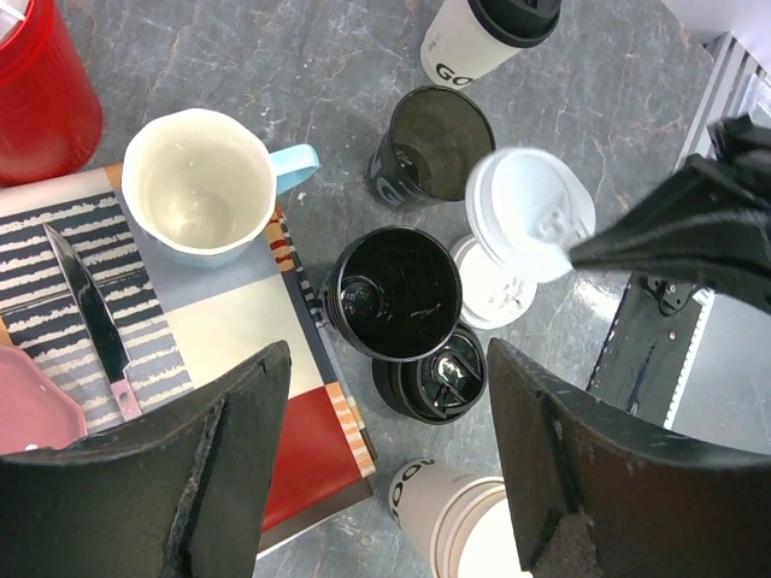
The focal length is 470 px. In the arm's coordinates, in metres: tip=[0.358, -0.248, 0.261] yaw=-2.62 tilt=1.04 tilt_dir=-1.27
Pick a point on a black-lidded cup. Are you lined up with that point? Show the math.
Black-lidded cup: pixel (482, 36)
Spot straight below the gripper: (285, 350)
Gap right in the picture ≈ 0.136 m
Gap up in the picture ≈ 0.246 m
Picture right, in the arm's axes = (cos(yaw), sin(yaw)) = (cos(-2.62), sin(-2.62)) = (-0.867, -0.498)
Picture up, in the arm's axes = (-sin(yaw), cos(yaw)) = (0.498, -0.867)
Move = gap right × picture right + gap up × picture up = 0.136 × (-0.867, -0.498) + 0.246 × (0.498, -0.867) = (0.005, -0.281) m
Goal = tip + move = (0.358, -0.248) + (0.005, -0.281) = (0.363, -0.529) m
Length of the move = √(0.005² + (-0.281)²) = 0.281 m
Lined up (within 0.02 m)? 0.281 ≥ 0.02, so no
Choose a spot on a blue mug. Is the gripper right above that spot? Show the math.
Blue mug: pixel (200, 186)
Spot straight below the gripper: (285, 350)
Gap right in the picture ≈ -0.068 m
Gap up in the picture ≈ 0.116 m
Picture right, in the arm's axes = (cos(yaw), sin(yaw)) = (cos(-2.62), sin(-2.62)) = (-0.867, -0.498)
Picture up, in the arm's axes = (-sin(yaw), cos(yaw)) = (0.498, -0.867)
Move = gap right × picture right + gap up × picture up = -0.068 × (-0.867, -0.498) + 0.116 × (0.498, -0.867) = (0.117, -0.067) m
Goal = tip + move = (0.358, -0.248) + (0.117, -0.067) = (0.475, -0.315) m
Length of the move = √(0.117² + (-0.067)²) = 0.135 m
Lined up (within 0.02 m)? 0.135 ≥ 0.02, so no
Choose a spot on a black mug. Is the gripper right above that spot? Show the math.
Black mug: pixel (392, 289)
Spot straight below the gripper: (285, 350)
Gap right in the picture ≈ 0.081 m
Gap up in the picture ≈ 0.049 m
Picture right, in the arm's axes = (cos(yaw), sin(yaw)) = (cos(-2.62), sin(-2.62)) = (-0.867, -0.498)
Picture up, in the arm's axes = (-sin(yaw), cos(yaw)) = (0.498, -0.867)
Move = gap right × picture right + gap up × picture up = 0.081 × (-0.867, -0.498) + 0.049 × (0.498, -0.867) = (-0.046, -0.083) m
Goal = tip + move = (0.358, -0.248) + (-0.046, -0.083) = (0.312, -0.331) m
Length of the move = √((-0.046)² + (-0.083)²) = 0.095 m
Lined up (within 0.02 m)? 0.095 ≥ 0.02, so no
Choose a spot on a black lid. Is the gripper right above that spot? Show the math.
Black lid: pixel (434, 373)
Spot straight below the gripper: (285, 350)
Gap right in the picture ≈ 0.109 m
Gap up in the picture ≈ -0.019 m
Picture right, in the arm's axes = (cos(yaw), sin(yaw)) = (cos(-2.62), sin(-2.62)) = (-0.867, -0.498)
Picture up, in the arm's axes = (-sin(yaw), cos(yaw)) = (0.498, -0.867)
Move = gap right × picture right + gap up × picture up = 0.109 × (-0.867, -0.498) + (-0.019) × (0.498, -0.867) = (-0.104, -0.038) m
Goal = tip + move = (0.358, -0.248) + (-0.104, -0.038) = (0.254, -0.286) m
Length of the move = √((-0.104)² + (-0.038)²) = 0.111 m
Lined up (within 0.02 m)? 0.111 ≥ 0.02, so no
